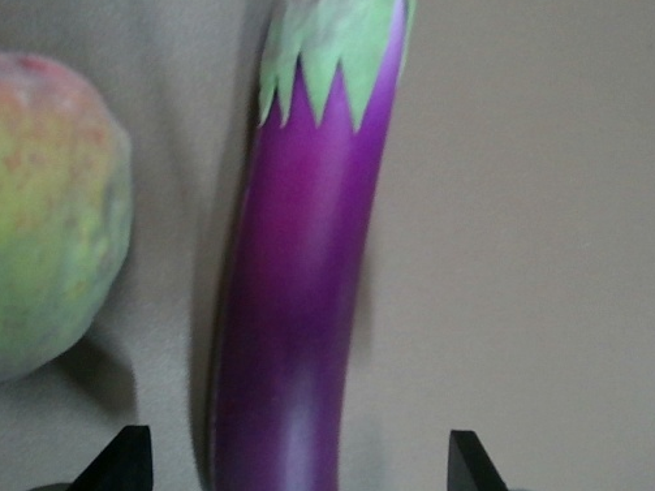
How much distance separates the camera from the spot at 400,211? 173 millimetres
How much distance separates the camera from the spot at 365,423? 186 millimetres
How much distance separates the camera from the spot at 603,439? 237 millimetres
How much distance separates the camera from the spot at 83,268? 87 millimetres
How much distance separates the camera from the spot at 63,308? 86 millimetres
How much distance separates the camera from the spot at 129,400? 152 millimetres
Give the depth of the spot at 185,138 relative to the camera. 143 millimetres
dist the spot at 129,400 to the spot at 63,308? 78 millimetres
